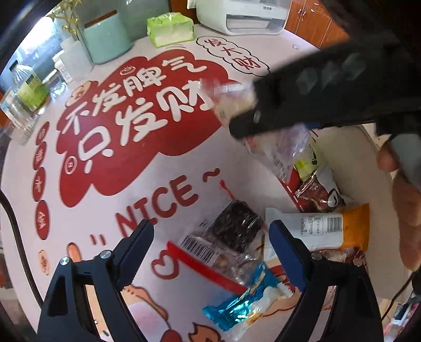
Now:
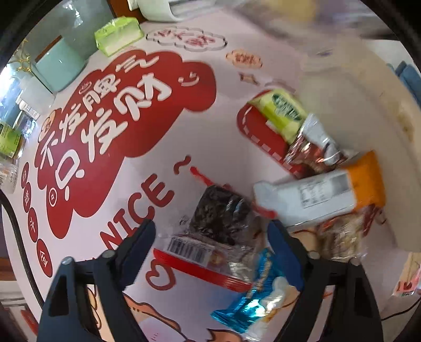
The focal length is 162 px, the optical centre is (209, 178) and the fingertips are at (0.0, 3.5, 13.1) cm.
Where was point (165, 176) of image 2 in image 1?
[193, 180]
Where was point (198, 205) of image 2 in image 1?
[220, 214]
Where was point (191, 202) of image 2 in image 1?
[214, 209]
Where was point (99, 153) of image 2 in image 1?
[132, 140]
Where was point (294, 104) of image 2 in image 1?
[314, 150]
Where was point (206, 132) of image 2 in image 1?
[238, 153]
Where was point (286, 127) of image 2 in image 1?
[303, 167]
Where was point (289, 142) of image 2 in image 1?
[303, 180]
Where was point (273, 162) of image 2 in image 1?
[286, 193]
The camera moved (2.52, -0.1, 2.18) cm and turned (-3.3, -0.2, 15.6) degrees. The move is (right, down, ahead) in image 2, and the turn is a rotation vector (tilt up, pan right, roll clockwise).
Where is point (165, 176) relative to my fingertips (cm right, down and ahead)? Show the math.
Same point in image 1: (193, 180)
Lens distortion: too large to triangulate
Depth ≈ 14.4 cm
Right of the camera = (x - centre x) · depth / focal length = (165 - 209) · 14.4 / 162 = -3.9 cm
Down from the camera = (y - centre y) · depth / focal length = (176 - 178) · 14.4 / 162 = -0.2 cm
From the fingertips = (right, down, depth) - fingertips = (-3.9, -0.2, 14.4) - (0.0, 3.5, 13.1) = (-3.9, -3.7, 1.3) cm
Between the fingers? no
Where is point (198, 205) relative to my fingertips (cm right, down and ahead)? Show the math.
Same point in image 1: (220, 214)
Lens distortion: small
Corrected for the turn = (220, 214) rotated by (3.3, 0.2, -15.6) degrees = (228, 200)
Disparity in x = 228 - 198 = 30 px
Pixels from centre = 228 - 209 = 19 px
Depth = (focal length · move right - pixels from centre · move ahead) / disparity = (162 · 2.52 - 19 · 2.18) / 30 = (408.24 - 41.42) / 30 = 366.82 / 30 = 12.2 cm
Right of the camera = (x - centre x) · depth / focal length = (198 - 209) · 12.2 / 162 = -0.8 cm
Down from the camera = (y - centre y) · depth / focal length = (205 - 178) · 12.2 / 162 = 2.0 cm
From the fingertips = (right, down, depth) - fingertips = (-0.8, 2.0, 12.2) - (0.0, 3.5, 13.1) = (-0.8, -1.5, -0.9) cm
Between the fingers? maybe
